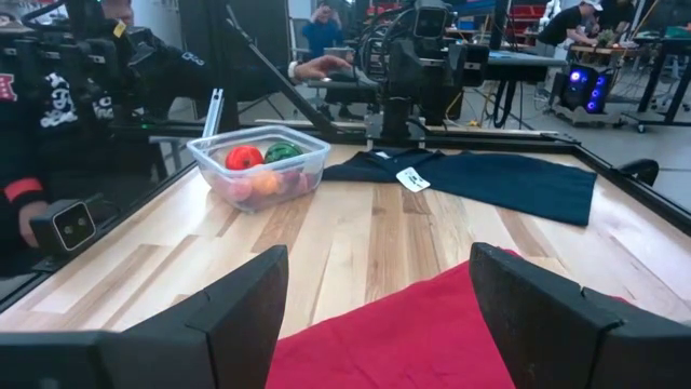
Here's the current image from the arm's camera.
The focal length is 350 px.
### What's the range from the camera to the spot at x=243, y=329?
71mm

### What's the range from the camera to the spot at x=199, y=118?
839mm

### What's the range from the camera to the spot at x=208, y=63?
689mm

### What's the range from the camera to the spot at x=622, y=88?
3854mm

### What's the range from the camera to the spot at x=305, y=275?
361mm

